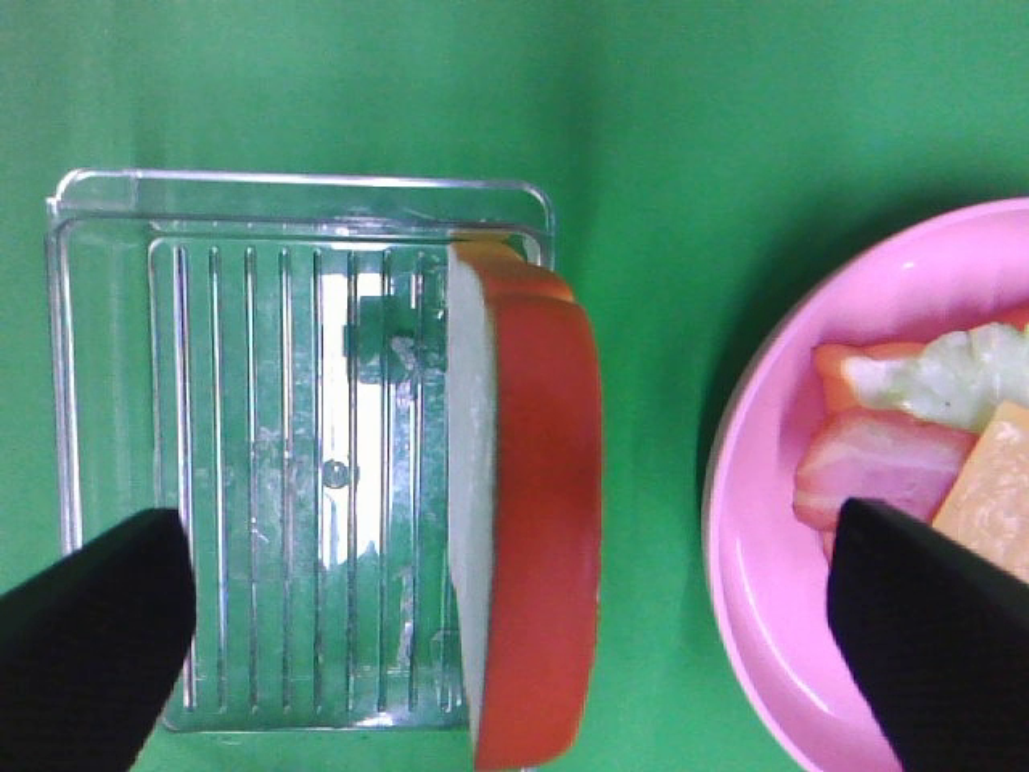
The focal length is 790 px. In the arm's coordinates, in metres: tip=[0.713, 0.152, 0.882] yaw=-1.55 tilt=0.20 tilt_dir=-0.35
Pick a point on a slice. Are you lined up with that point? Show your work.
Slice: at (523, 377)
Going straight down, the gripper lands at: (503, 523)
Offset right in the picture ≈ 0.003 m
Offset up in the picture ≈ 0.024 m
Picture right, in the arm's axes = (cos(yaw), sin(yaw)) = (cos(-1.55), sin(-1.55)) = (0.021, -1.000)
Picture up, in the arm's axes = (-sin(yaw), cos(yaw)) = (1.000, 0.021)
Move = offset right × picture right + offset up × picture up = 0.003 × (0.021, -1.000) + 0.024 × (1.000, 0.021) = (0.024, -0.002) m
Target = tip + move = (0.713, 0.152) + (0.024, -0.002) = (0.737, 0.150) m
Length of the move = √(0.024² + (-0.002)²) = 0.024 m
Lined up (within 0.02 m)? 0.024 ≥ 0.02, so no
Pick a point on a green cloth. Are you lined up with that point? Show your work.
Green cloth: at (719, 148)
Going straight down, the gripper lands at: (503, 523)
Offset right in the picture ≈ 0.083 m
Offset up in the picture ≈ 0.074 m
Picture right, in the arm's axes = (cos(yaw), sin(yaw)) = (cos(-1.55), sin(-1.55)) = (0.021, -1.000)
Picture up, in the arm's axes = (-sin(yaw), cos(yaw)) = (1.000, 0.021)
Move = offset right × picture right + offset up × picture up = 0.083 × (0.021, -1.000) + 0.074 × (1.000, 0.021) = (0.076, -0.081) m
Target = tip + move = (0.713, 0.152) + (0.076, -0.081) = (0.789, 0.071) m
Length of the move = √(0.076² + (-0.081)²) = 0.111 m
Lined up (within 0.02 m)? 0.111 ≥ 0.02, so no
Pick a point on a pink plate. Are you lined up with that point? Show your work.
Pink plate: at (955, 269)
Going straight down, the gripper lands at: (503, 523)
Offset right in the picture ≈ 0.161 m
Offset up in the picture ≈ 0.036 m
Picture right, in the arm's axes = (cos(yaw), sin(yaw)) = (cos(-1.55), sin(-1.55)) = (0.021, -1.000)
Picture up, in the arm's axes = (-sin(yaw), cos(yaw)) = (1.000, 0.021)
Move = offset right × picture right + offset up × picture up = 0.161 × (0.021, -1.000) + 0.036 × (1.000, 0.021) = (0.039, -0.160) m
Target = tip + move = (0.713, 0.152) + (0.039, -0.160) = (0.752, -0.008) m
Length of the move = √(0.039² + (-0.160)²) = 0.165 m
Lined up (within 0.02 m)? 0.165 ≥ 0.02, so no
